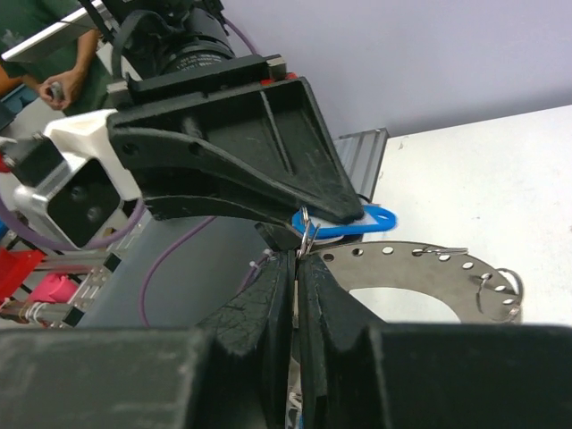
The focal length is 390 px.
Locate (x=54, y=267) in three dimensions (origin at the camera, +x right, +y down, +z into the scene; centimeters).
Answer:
(-51.3, 11.8, 88.1)

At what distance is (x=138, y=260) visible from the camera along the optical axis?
76.9 cm

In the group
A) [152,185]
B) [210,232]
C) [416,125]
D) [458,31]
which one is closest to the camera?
[152,185]

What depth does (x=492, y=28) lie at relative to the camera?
1.661 feet

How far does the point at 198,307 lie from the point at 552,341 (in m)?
0.593

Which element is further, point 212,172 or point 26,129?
point 26,129

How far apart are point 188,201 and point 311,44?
484 millimetres

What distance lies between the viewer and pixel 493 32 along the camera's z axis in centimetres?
50.9

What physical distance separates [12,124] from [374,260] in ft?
8.448

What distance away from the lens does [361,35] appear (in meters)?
0.572

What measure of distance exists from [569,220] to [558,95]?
0.239m

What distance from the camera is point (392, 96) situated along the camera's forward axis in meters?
0.632

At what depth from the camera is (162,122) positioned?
188mm

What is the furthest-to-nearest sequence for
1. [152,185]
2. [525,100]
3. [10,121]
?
1. [10,121]
2. [525,100]
3. [152,185]

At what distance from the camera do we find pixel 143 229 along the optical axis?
84.4cm

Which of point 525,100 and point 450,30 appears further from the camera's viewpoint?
point 525,100

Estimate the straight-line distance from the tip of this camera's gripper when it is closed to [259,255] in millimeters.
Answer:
462

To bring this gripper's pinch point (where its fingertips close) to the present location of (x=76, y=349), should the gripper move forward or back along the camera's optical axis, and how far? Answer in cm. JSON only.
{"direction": "back", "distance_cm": 11.6}

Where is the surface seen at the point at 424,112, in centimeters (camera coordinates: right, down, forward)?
(22.9, -17.0, 63.2)

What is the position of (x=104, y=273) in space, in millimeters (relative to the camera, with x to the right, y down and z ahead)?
(-358, 117, 780)

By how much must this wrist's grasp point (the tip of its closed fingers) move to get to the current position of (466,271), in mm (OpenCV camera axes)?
(71, 5, 7)

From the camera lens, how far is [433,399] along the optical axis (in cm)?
2.9

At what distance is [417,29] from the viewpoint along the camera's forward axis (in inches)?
21.22

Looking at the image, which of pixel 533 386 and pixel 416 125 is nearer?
pixel 533 386

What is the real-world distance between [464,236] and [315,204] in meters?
0.354

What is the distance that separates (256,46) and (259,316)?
639mm

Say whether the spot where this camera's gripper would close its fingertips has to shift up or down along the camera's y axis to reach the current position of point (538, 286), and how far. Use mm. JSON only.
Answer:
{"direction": "down", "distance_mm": 54}
